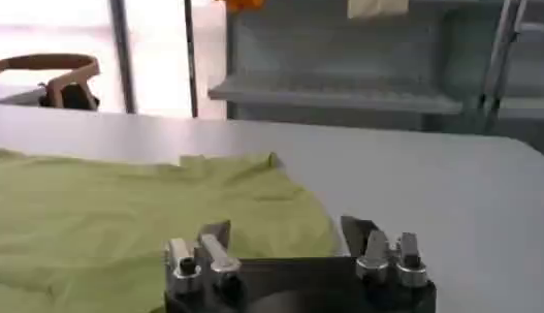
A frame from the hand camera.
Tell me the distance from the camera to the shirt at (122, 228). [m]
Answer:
0.364 meters
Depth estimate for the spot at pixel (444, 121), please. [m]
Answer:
1.410 meters
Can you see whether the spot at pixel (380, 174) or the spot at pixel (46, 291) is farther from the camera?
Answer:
the spot at pixel (380, 174)
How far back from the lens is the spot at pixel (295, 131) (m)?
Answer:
0.670 meters
